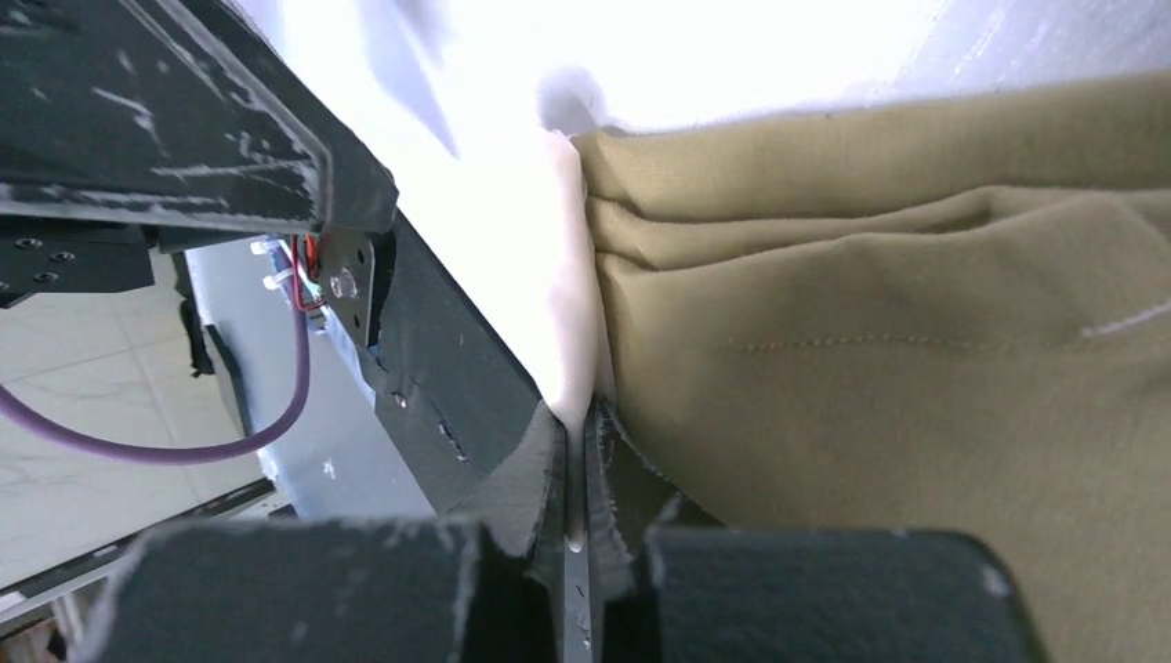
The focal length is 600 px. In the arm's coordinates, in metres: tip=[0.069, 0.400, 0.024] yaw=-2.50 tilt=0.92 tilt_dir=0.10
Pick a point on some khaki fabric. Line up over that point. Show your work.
Khaki fabric: pixel (884, 270)
Where the gripper would land: (605, 396)
Error right in the picture ≈ 0.063 m
Error up in the picture ≈ 0.052 m
Picture right, in the arm's axes = (cos(yaw), sin(yaw)) = (cos(-2.50), sin(-2.50)) = (-0.801, -0.598)
Picture up, in the arm's axes = (-sin(yaw), cos(yaw)) = (0.598, -0.801)
Move = error right × picture right + error up × picture up = 0.063 × (-0.801, -0.598) + 0.052 × (0.598, -0.801) = (-0.019, -0.079) m
Target = tip + move = (0.069, 0.400) + (-0.019, -0.079) = (0.050, 0.321) m
Length of the move = √((-0.019)² + (-0.079)²) = 0.081 m
Lined up before moving (within 0.02 m)? 0.081 ≥ 0.02, so no
